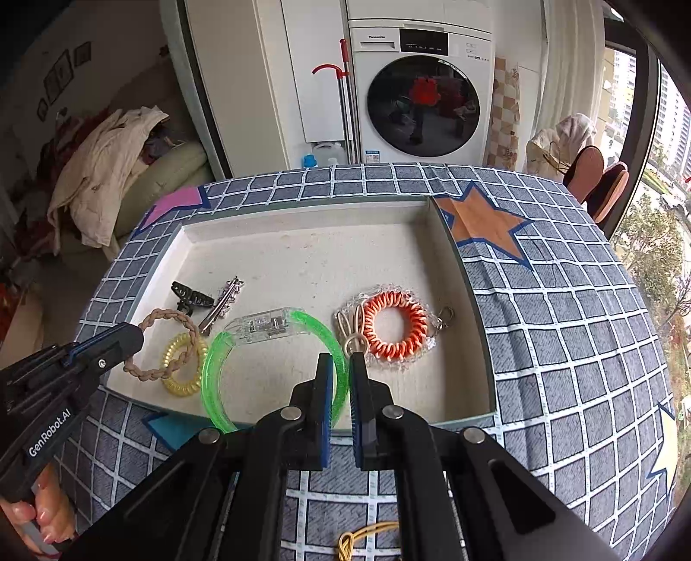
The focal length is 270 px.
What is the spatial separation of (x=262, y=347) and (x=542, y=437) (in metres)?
0.226

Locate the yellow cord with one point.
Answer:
(363, 540)

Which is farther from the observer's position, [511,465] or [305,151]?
[305,151]

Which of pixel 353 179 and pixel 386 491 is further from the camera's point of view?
pixel 353 179

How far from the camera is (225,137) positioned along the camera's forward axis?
85.3 cm

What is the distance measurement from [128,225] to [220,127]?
1.700ft

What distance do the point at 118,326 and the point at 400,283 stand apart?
0.724 feet

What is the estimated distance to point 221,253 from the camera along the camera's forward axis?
276 mm

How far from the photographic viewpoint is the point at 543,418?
13.5cm

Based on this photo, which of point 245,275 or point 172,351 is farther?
point 245,275

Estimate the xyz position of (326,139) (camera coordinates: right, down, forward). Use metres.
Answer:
(-0.056, -0.752, 1.129)

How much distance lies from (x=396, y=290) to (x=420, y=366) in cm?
6.1

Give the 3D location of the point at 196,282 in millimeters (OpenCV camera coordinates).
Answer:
(-149, -13, 253)

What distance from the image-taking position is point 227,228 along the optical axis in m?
0.281

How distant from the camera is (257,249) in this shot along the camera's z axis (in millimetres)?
272

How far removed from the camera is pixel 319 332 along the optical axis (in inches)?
5.16

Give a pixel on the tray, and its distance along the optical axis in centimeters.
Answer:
(471,302), 17.1 centimeters

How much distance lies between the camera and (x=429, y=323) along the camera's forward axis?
184mm

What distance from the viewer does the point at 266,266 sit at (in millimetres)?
253
